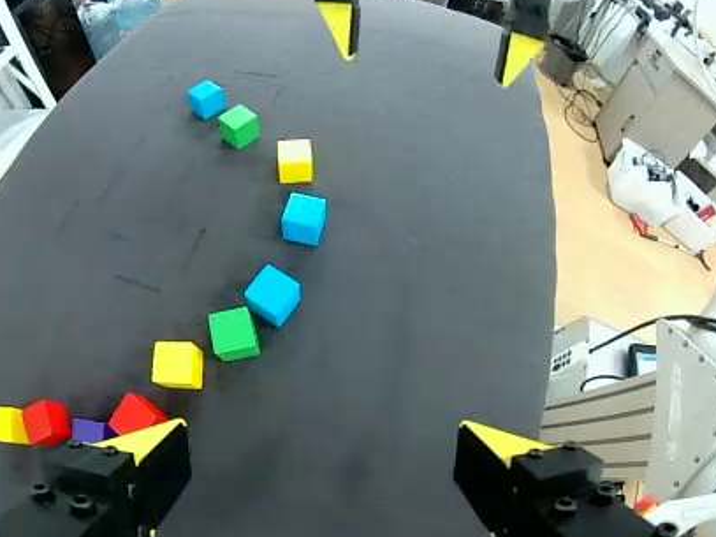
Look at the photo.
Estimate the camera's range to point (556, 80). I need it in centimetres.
around 185.3 cm
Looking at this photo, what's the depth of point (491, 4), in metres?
around 1.951 m
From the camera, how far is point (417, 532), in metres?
around 0.224 m
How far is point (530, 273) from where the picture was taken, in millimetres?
around 333 mm
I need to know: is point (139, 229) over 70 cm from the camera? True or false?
false
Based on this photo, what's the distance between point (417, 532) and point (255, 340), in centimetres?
around 19.2 cm
